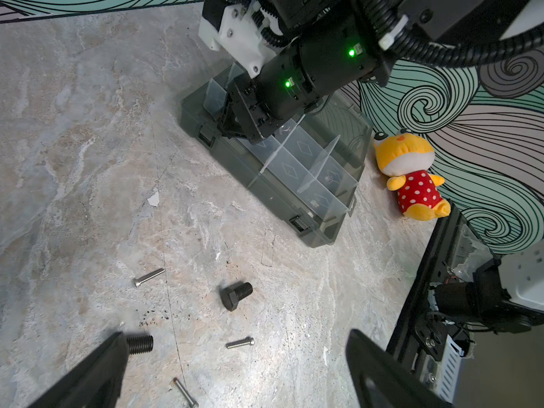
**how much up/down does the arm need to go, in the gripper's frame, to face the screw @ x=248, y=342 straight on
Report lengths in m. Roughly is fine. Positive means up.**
-0.18

